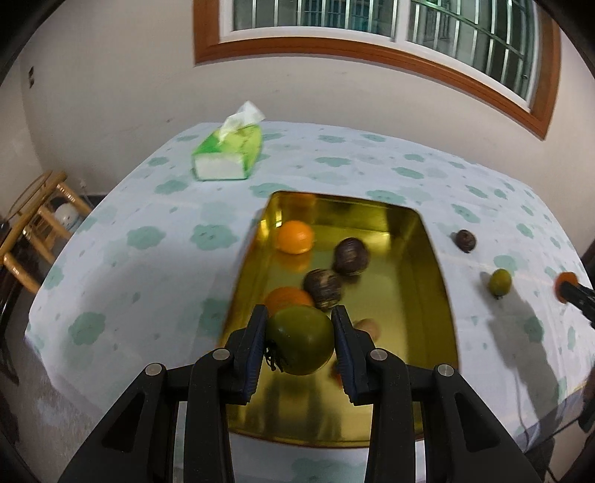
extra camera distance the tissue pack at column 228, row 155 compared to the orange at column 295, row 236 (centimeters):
9.0
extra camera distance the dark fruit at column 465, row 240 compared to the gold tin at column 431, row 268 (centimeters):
6.3
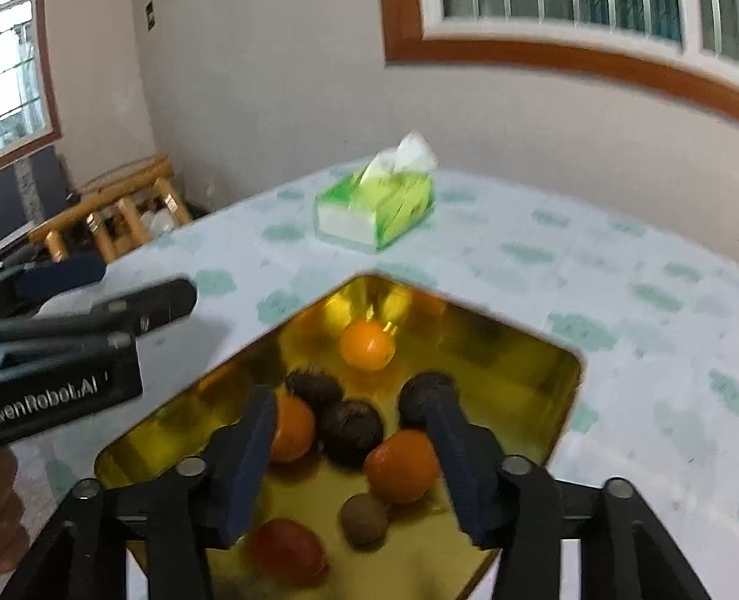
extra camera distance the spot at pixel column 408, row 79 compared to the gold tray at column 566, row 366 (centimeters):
63.6
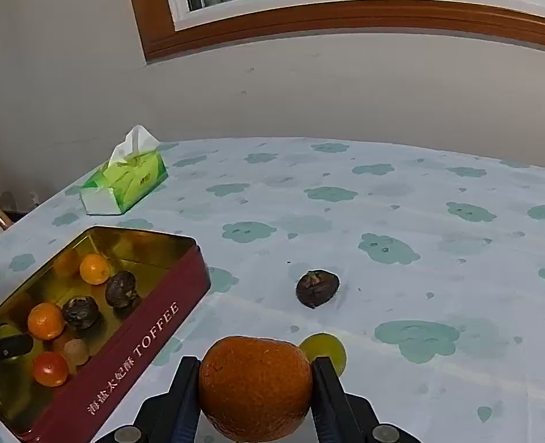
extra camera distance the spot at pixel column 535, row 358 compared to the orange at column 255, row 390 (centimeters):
11.8
